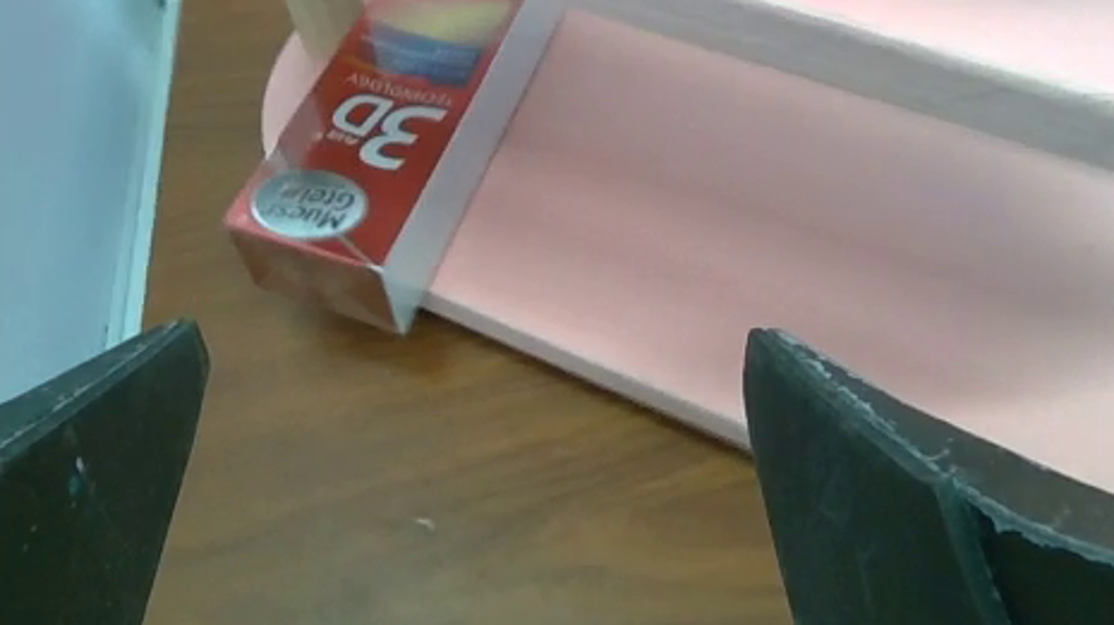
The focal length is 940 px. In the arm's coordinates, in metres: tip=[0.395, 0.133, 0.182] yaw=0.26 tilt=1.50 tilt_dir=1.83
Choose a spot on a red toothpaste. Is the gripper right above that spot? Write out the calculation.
Red toothpaste: pixel (350, 211)
Where the gripper would land: (535, 618)
Error right in the picture ≈ -0.051 m
Error up in the picture ≈ 0.101 m
Picture right, in the arm's axes = (cos(yaw), sin(yaw)) = (cos(0.26), sin(0.26)) = (0.966, 0.257)
Picture up, in the arm's axes = (-sin(yaw), cos(yaw)) = (-0.257, 0.966)
Move = error right · picture right + error up · picture up = -0.051 · (0.966, 0.257) + 0.101 · (-0.257, 0.966) = (-0.075, 0.084) m
Target = tip + move = (0.395, 0.133) + (-0.075, 0.084) = (0.320, 0.217) m
Distance to move = √((-0.075)² + 0.084²) = 0.113 m
Lined up (within 0.02 m)? 0.113 ≥ 0.02, so no
